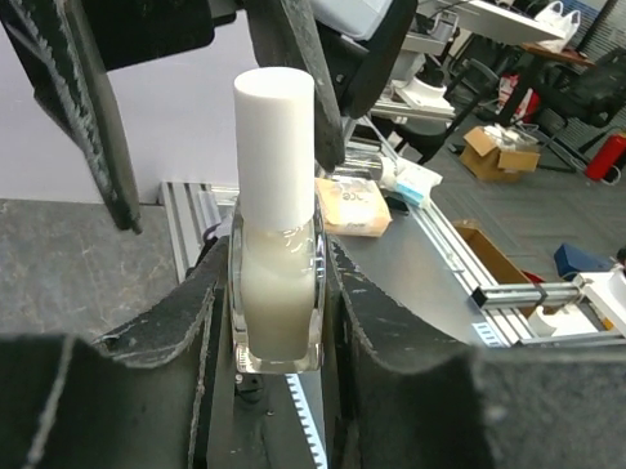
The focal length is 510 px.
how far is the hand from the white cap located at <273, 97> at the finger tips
The fingertips are 6.8 centimeters from the white cap located at <273, 97>.
